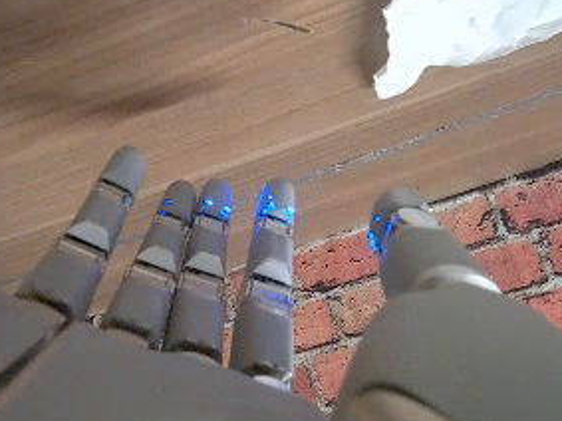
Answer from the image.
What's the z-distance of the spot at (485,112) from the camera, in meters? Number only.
0.393
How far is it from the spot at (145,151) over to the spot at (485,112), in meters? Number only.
0.285
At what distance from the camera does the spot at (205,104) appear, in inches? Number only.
9.3
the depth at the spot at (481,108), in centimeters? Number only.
38.1
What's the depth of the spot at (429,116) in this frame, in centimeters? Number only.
36.1
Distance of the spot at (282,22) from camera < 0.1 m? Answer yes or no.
No.
